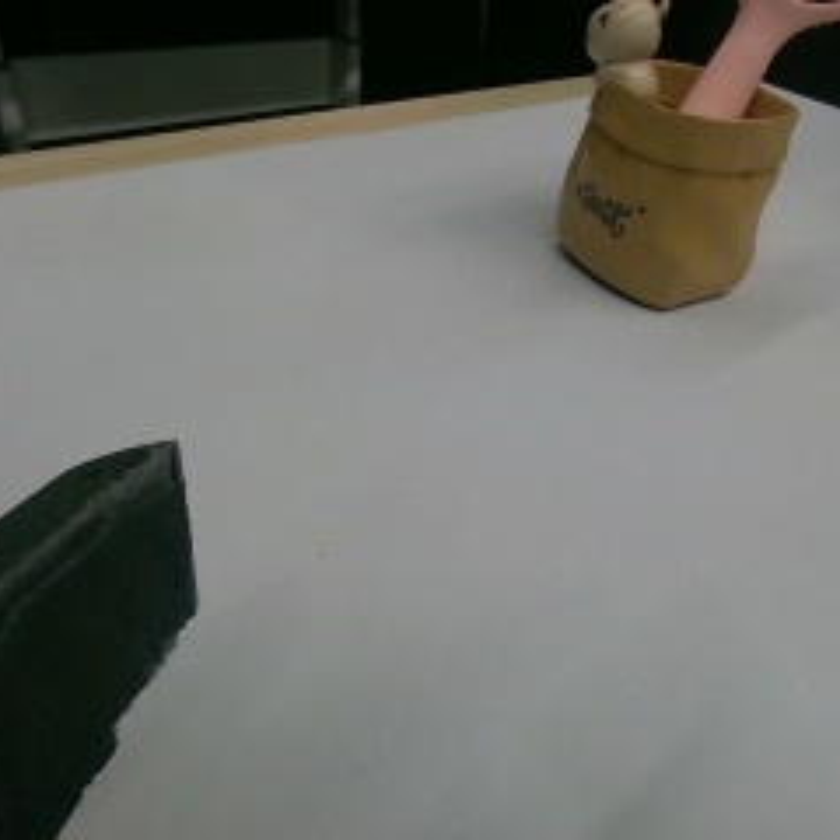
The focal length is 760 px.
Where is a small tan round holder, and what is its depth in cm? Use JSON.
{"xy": [670, 173], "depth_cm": 27.6}
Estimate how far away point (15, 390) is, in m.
0.22
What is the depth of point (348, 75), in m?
1.83
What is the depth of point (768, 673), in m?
0.18
